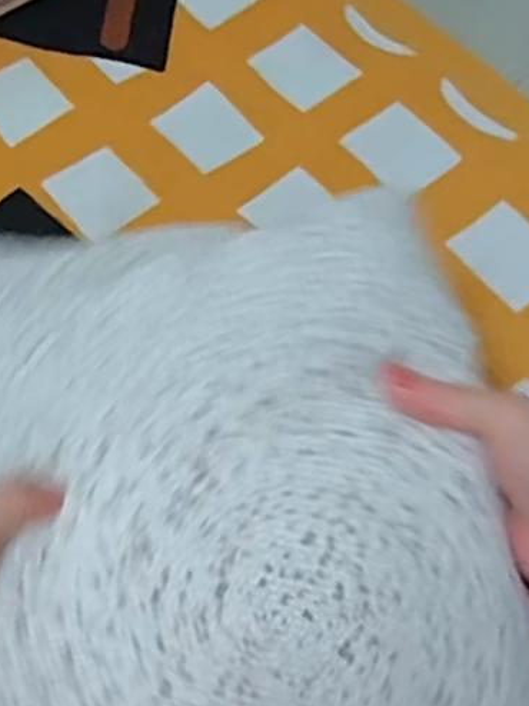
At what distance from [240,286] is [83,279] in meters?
0.073

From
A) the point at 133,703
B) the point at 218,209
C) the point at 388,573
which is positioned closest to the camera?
the point at 133,703

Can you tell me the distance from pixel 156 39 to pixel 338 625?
48.6cm

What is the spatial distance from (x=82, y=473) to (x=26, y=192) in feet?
1.017

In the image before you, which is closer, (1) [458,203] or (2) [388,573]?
(2) [388,573]

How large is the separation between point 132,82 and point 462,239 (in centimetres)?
27.5

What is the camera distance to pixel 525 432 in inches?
14.18

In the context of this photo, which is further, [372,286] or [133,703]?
[372,286]

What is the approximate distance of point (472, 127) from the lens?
2.082 ft

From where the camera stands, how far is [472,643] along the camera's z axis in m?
0.361

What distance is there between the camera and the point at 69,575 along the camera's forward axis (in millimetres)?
330

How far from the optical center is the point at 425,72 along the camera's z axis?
0.652 metres

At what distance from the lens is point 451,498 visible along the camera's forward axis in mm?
362

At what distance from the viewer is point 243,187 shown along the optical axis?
60.3 centimetres

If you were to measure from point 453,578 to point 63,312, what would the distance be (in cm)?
20.0

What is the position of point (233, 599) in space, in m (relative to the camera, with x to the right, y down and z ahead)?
(-0.013, 0.097, 0.330)

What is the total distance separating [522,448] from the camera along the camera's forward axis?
0.360 m

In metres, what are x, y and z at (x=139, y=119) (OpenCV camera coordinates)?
(-0.095, -0.177, 0.618)

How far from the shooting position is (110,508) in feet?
1.099

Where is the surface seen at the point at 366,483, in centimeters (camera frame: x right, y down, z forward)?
(4.1, 5.4, 35.1)

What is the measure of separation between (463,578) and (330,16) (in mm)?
478

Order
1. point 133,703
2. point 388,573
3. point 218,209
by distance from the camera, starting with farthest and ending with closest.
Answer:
point 218,209
point 388,573
point 133,703

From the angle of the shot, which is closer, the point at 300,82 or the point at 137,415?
the point at 137,415
